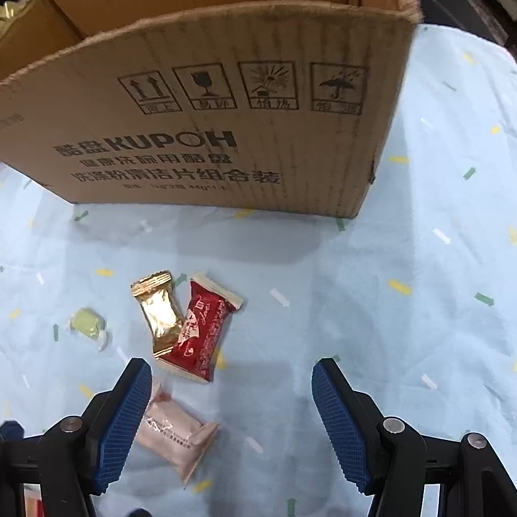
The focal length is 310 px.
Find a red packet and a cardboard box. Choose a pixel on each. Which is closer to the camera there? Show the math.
Red packet: pixel (214, 302), depth ≈ 18.4 cm
Cardboard box: pixel (233, 70), depth ≈ 8.0 cm
Depths: 8.0 < 18.4
Closer: cardboard box
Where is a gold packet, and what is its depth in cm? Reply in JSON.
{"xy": [152, 290], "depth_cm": 20.6}
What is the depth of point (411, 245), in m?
0.176
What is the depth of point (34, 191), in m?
0.268
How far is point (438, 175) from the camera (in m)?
0.179
